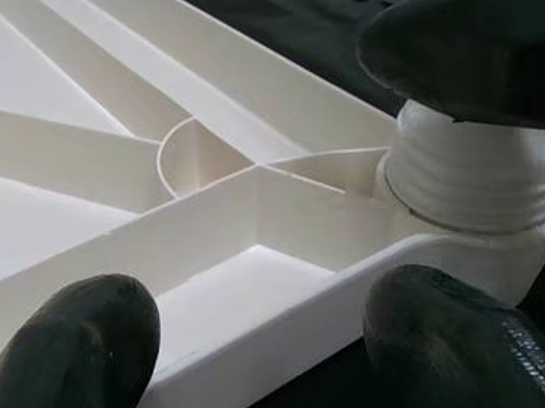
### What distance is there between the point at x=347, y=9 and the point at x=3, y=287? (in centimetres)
Looks like 22.8 centimetres.

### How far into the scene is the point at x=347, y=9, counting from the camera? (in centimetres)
Close to 28.2 centimetres.

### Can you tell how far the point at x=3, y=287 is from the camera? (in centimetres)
8.9 centimetres or so.

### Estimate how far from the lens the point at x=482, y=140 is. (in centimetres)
About 9.6 centimetres from the camera.

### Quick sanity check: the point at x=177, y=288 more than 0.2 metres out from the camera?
no

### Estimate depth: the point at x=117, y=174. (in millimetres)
It's 135 millimetres away.

